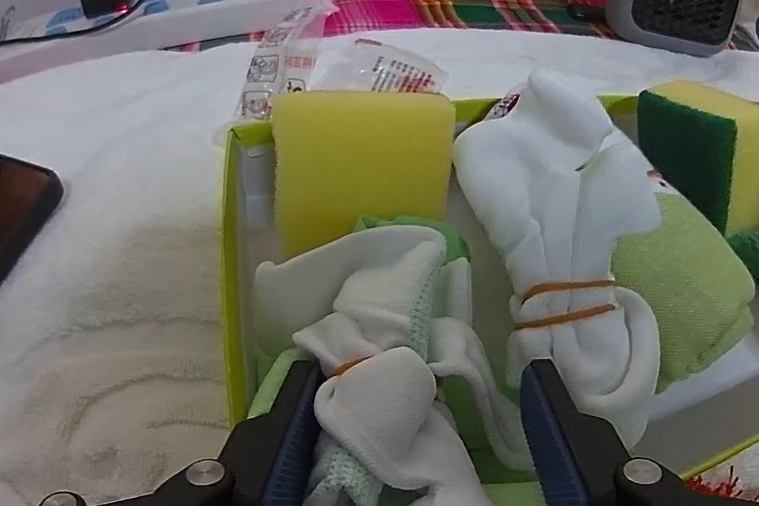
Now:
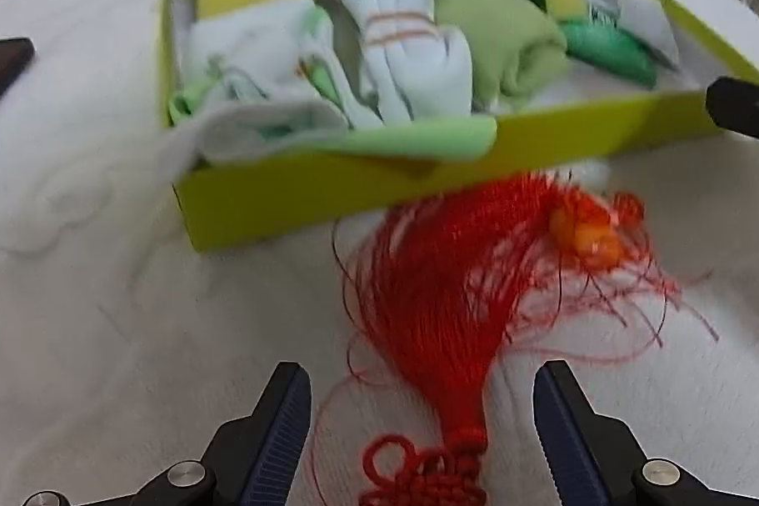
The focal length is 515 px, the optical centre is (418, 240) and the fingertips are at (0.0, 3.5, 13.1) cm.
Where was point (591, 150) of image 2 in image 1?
out of view
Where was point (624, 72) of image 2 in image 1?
out of view
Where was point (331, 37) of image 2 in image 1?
[469, 290]
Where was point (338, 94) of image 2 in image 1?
[485, 431]
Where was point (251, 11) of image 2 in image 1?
[358, 246]
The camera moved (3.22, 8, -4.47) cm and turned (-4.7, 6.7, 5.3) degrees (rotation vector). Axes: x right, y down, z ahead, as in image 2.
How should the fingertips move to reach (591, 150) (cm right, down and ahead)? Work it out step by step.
In image 1: out of view, so can't triangulate
Estimated depth: about 19.7 cm
Right of the camera: about 7.0 cm
Down from the camera: about -3.6 cm
Offset = (right, down, depth) - fingertips = (7.0, -3.6, 19.7) - (0.0, 3.5, 13.1) = (7.0, -7.1, 6.6) cm
Would the fingertips close on that exact spot? no
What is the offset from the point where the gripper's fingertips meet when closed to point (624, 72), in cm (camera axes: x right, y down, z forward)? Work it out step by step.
In image 1: out of view, so can't triangulate
Estimated depth: about 24.2 cm
Right of the camera: about 10.7 cm
Down from the camera: about -8.7 cm
Offset = (right, down, depth) - fingertips = (10.7, -8.7, 24.2) - (0.0, 3.5, 13.1) = (10.7, -12.2, 11.1) cm
Would the fingertips close on that exact spot? no
